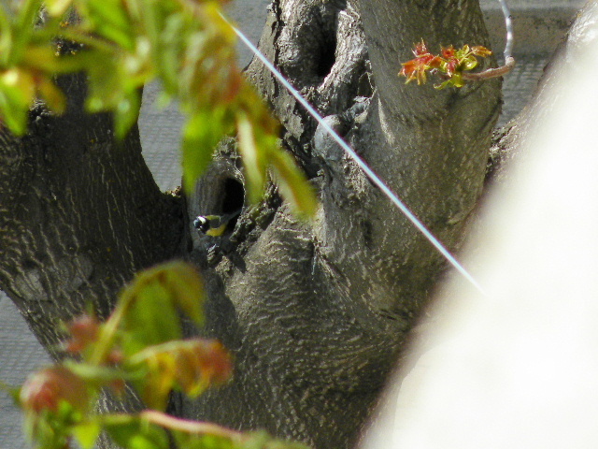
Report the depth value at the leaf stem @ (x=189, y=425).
1.16 metres.
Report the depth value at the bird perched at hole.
2.93 metres.
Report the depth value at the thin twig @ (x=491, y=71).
1.87 metres.
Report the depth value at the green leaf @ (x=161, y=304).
1.22 metres.
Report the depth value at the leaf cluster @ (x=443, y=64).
1.99 metres.
